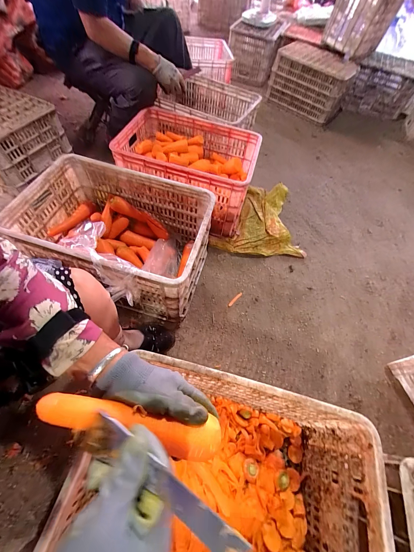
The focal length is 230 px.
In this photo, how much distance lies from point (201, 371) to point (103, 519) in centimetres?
29.4

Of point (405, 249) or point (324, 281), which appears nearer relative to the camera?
point (324, 281)

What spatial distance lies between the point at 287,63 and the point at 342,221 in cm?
124.1

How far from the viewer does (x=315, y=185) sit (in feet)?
3.989

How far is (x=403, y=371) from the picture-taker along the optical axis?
71.9 centimetres

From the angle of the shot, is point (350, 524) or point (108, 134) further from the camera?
point (108, 134)

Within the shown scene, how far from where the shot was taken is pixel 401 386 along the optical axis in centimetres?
74.3

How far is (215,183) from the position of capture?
2.605 feet

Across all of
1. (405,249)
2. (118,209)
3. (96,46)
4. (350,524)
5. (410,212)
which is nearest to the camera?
(350,524)

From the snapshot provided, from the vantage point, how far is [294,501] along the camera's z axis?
543mm

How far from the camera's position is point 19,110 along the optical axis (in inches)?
33.56

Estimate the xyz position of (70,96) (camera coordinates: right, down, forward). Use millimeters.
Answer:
(-813, -1067, 1387)

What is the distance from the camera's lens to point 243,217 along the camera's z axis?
102.8 centimetres

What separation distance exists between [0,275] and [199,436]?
0.295m

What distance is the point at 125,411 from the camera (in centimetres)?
25.9

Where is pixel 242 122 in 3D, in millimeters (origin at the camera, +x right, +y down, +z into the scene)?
(153, -671, 1013)

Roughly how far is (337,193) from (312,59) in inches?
41.36

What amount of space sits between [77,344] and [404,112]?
251.8 centimetres

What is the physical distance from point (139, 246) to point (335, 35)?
217.9 cm

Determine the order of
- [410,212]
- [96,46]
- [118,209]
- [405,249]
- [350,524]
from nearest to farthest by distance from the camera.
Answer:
[350,524]
[118,209]
[96,46]
[405,249]
[410,212]

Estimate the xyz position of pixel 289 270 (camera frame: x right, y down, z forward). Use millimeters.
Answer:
(332, -23, 933)

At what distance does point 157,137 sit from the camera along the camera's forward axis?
0.995 metres

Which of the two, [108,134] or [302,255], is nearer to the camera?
[302,255]
